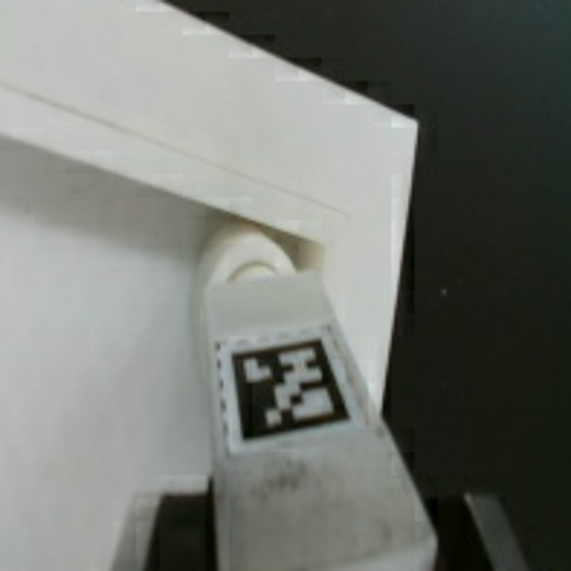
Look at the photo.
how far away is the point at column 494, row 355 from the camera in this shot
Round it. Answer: roughly 20 centimetres
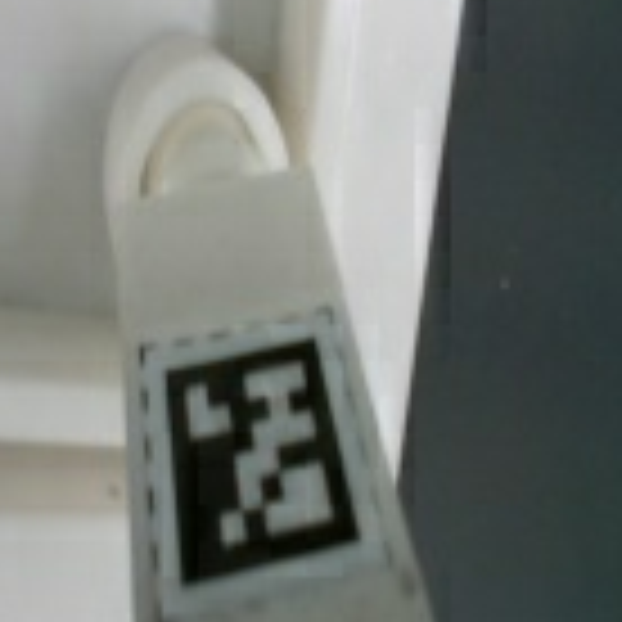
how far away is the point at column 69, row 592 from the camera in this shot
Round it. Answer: roughly 13 centimetres
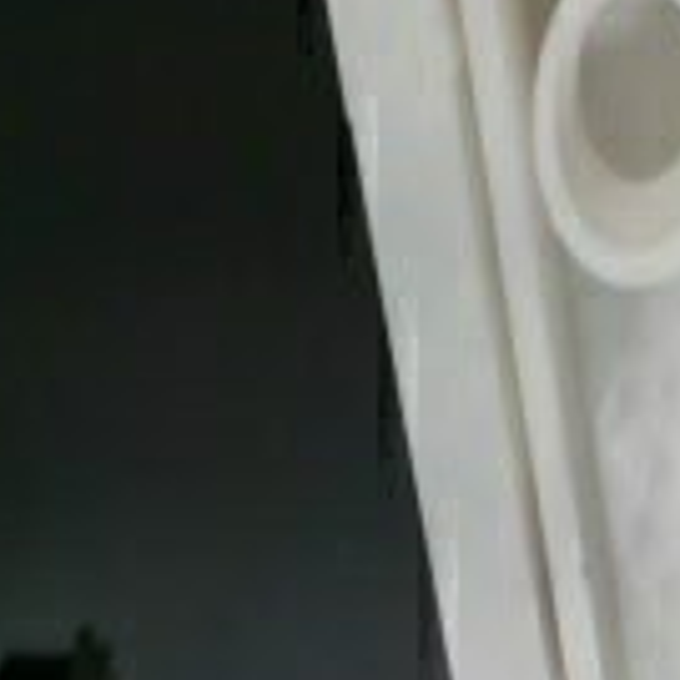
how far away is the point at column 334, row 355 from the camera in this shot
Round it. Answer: roughly 19 centimetres
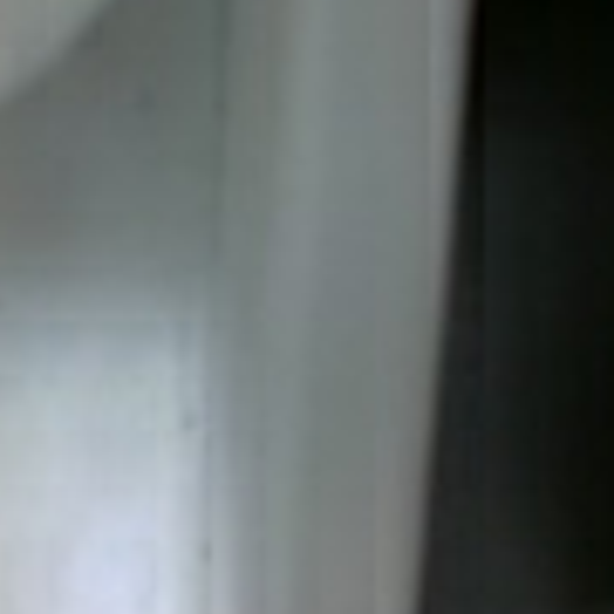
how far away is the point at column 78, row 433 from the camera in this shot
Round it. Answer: roughly 9 centimetres
